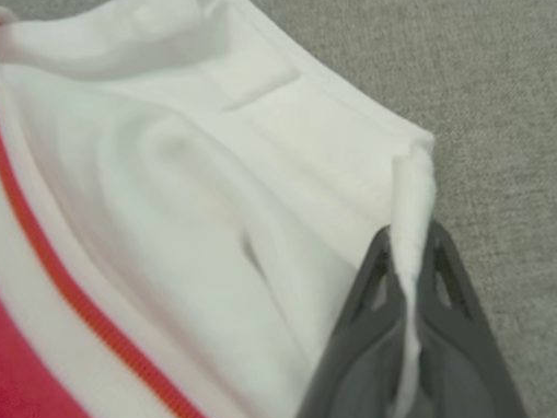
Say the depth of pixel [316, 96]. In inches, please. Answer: Pixel [316, 96] sits about 4.9 inches away.
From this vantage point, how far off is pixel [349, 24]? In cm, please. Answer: 14.5 centimetres or so.
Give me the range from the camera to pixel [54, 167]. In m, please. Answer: 0.117 metres or so.
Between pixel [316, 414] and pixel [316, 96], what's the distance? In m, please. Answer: Approximately 0.078 metres.
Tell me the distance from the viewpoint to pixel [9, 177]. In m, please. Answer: About 0.121 metres.
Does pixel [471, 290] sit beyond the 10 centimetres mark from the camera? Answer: No
